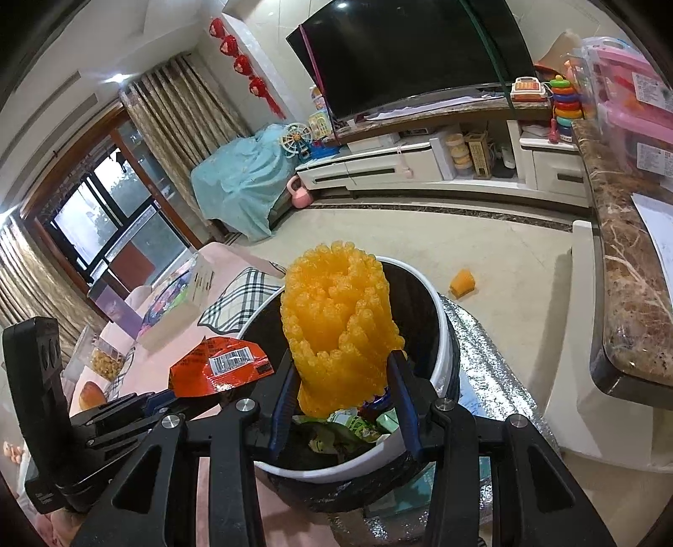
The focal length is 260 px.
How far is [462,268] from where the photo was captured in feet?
2.549

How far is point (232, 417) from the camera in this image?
68 mm

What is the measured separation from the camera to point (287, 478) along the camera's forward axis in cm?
12.9

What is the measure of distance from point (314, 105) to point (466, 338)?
182.0 centimetres

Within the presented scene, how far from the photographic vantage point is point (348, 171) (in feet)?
4.404

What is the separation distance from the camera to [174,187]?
6.526 ft

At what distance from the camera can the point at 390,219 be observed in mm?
1175

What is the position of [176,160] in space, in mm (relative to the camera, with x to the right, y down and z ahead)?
(-1519, -1175, 1806)

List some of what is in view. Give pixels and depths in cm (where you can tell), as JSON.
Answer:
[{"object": "yellow foam net sleeve", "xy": [336, 325]}, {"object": "marble counter", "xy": [622, 294]}, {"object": "bin", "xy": [444, 336], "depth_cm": 13.7}]

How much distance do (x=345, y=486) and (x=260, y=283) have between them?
315 mm

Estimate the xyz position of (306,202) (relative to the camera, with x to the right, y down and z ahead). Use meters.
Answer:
(-0.256, -0.617, 1.772)

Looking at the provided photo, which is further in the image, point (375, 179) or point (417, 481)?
point (375, 179)

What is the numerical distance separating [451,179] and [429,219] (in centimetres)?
20.6

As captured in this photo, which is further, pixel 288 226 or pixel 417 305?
pixel 288 226

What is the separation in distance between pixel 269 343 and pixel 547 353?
0.608 meters

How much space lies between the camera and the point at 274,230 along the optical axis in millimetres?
1769

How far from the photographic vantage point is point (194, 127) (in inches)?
70.19

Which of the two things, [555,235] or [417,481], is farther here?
[555,235]
